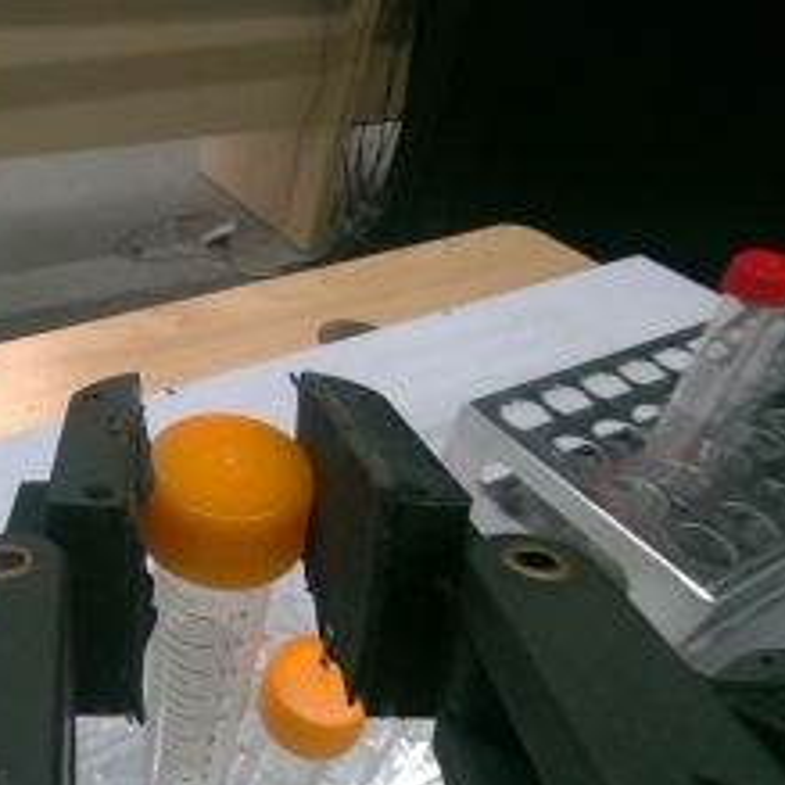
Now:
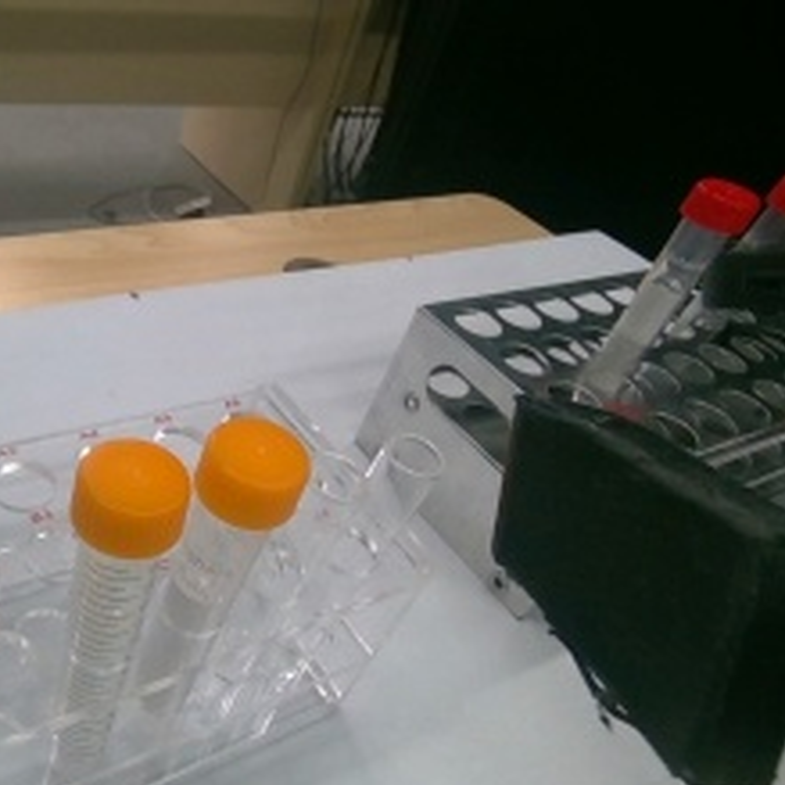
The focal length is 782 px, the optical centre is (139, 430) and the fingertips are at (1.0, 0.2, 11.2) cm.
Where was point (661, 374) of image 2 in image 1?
[726, 453]
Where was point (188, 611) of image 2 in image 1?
out of view
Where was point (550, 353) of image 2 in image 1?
[604, 434]
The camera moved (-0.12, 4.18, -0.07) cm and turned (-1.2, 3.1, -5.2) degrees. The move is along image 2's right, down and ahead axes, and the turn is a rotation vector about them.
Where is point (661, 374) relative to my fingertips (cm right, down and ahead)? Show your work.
Same point in image 1: (726, 453)
Lens distortion: small
With the camera's turn undone = (726, 453) rotated by (1.2, -3.1, 5.2) degrees = (658, 485)
Shift in y = 485 - 374 = 111 px
Pixels from centre = 485 - 430 = 55 px
Depth = (focal length * move down - pixels from centre * move ahead) / shift = (782 * 4.18 - 55 * (-0.07)) / 111 = (3268.76 - (-3.85)) / 111 = 3272.61 / 111 = 29.5 cm
Right of the camera ~ 19.9 cm
Down from the camera ~ -2.1 cm
Offset = (right, down, depth) - fingertips = (19.9, -2.1, 29.5) - (1.0, 0.2, 11.2) = (18.9, -2.3, 18.3) cm
Is that point where the fingertips would close? no
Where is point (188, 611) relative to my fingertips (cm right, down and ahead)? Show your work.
Same point in image 1: out of view, so can't triangulate
Estimated depth ~ 17.3 cm
Right of the camera = (x - centre x) * depth / focal length = (188 - 139) * 17.3 / 782 = 1.1 cm
Down from the camera = (y - centre y) * depth / focal length = (611 - 430) * 17.3 / 782 = 4.0 cm
Offset = (right, down, depth) - fingertips = (1.1, 4.0, 17.3) - (1.0, 0.2, 11.2) = (0.1, 3.8, 6.1) cm
Is that point where the fingertips would close? no
